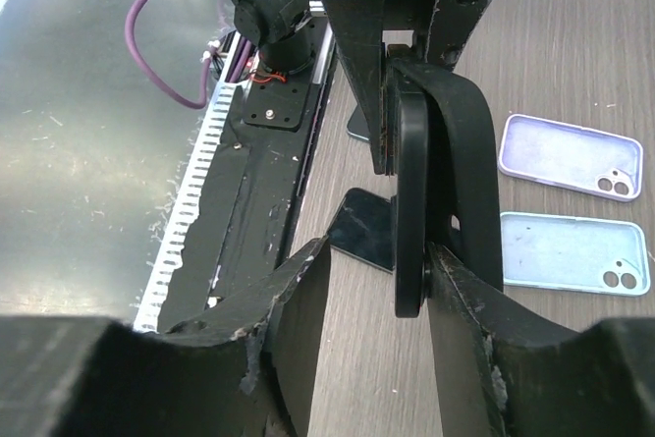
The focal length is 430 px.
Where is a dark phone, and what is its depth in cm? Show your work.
Location: (359, 233)
Opposite edges: (356, 258), (383, 198)
Size in pixels = sqrt((383 - 356)^2 + (258 - 198)^2) = 66 px
Actual size ≈ 7.0 cm
Depth = focal length * actual size / size in pixels = 430 * 7.0 / 66 = 45.6 cm
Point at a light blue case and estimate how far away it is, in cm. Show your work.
Location: (579, 254)
Opposite edges: (572, 290), (578, 217)
Size in pixels = sqrt((578 - 572)^2 + (290 - 217)^2) = 73 px
Actual size ≈ 7.7 cm
Depth = focal length * actual size / size in pixels = 430 * 7.7 / 73 = 45.4 cm
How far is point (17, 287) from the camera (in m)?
0.44
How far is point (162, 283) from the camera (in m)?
0.43
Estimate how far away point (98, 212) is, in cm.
46.5
